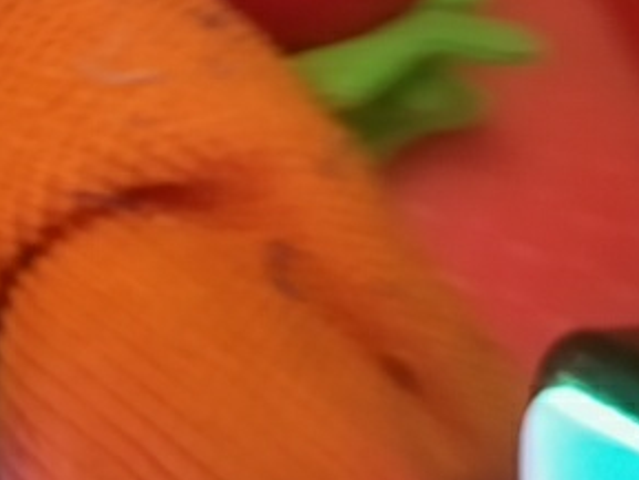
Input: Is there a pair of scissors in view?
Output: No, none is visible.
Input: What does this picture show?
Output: A close-up of a textured orange item with dark marks, next to something bright green on a red surface, with a dark-edged, glowing turquoise object in the lower right corner.
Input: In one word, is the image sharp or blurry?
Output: Blurry
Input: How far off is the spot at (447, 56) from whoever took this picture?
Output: 99mm
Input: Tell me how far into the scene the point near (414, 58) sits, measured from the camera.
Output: 96mm
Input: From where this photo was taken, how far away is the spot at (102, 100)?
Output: 71mm
